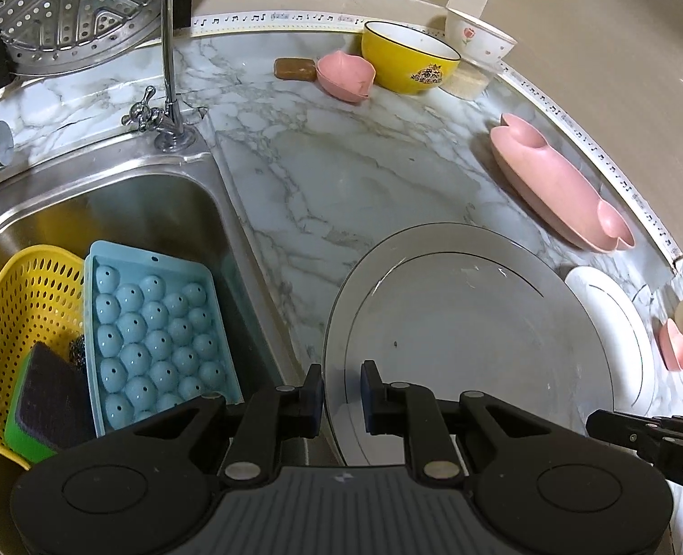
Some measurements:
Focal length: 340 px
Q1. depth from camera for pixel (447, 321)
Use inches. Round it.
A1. About 7 in

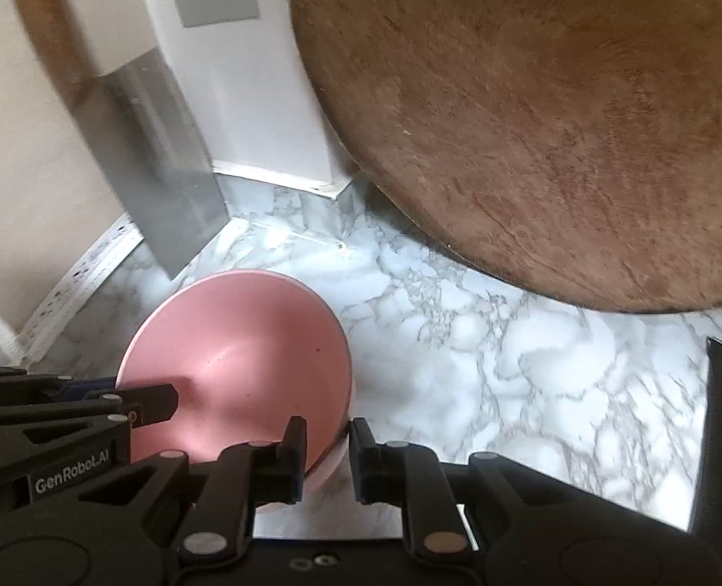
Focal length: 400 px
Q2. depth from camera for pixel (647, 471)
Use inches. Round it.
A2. About 9 in

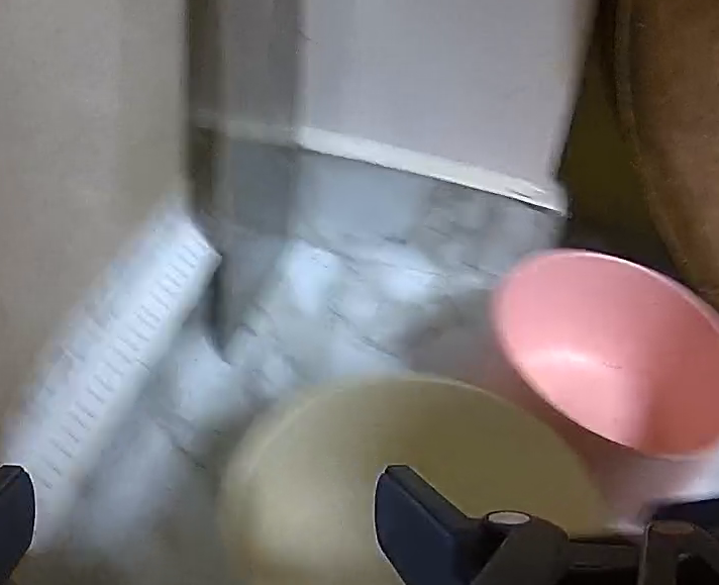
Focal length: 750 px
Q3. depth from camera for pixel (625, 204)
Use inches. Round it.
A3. About 15 in

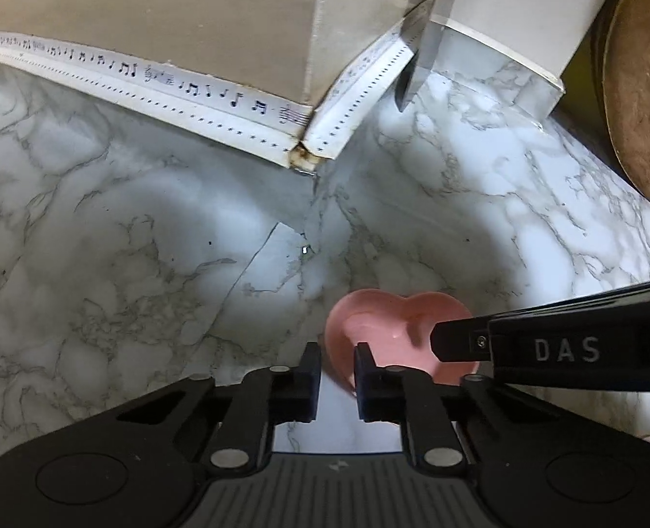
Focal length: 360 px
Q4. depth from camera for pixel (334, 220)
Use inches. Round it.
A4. About 9 in

